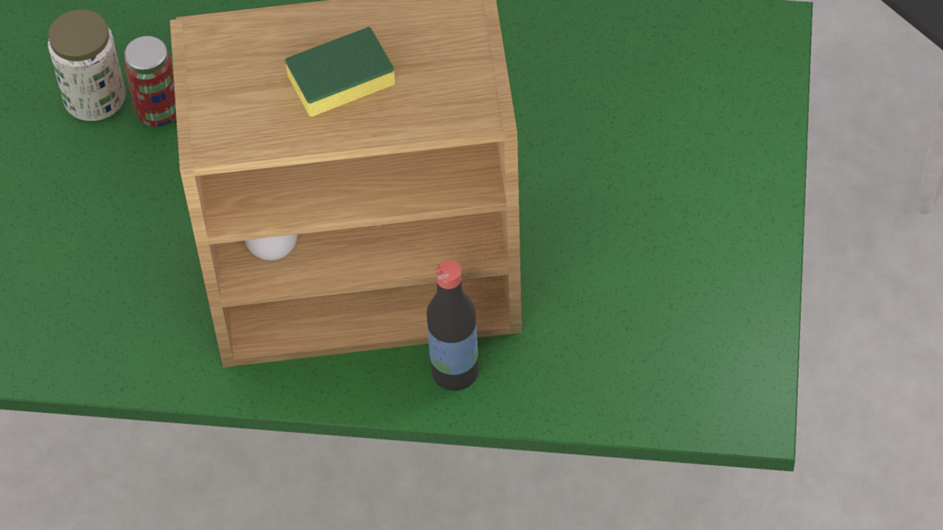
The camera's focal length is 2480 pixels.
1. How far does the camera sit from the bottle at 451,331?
About 3.00 meters
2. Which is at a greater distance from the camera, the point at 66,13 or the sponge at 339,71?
The point at 66,13
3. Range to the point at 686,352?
About 3.14 meters
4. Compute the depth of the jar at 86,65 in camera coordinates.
About 3.26 meters
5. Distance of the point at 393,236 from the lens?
About 3.06 meters
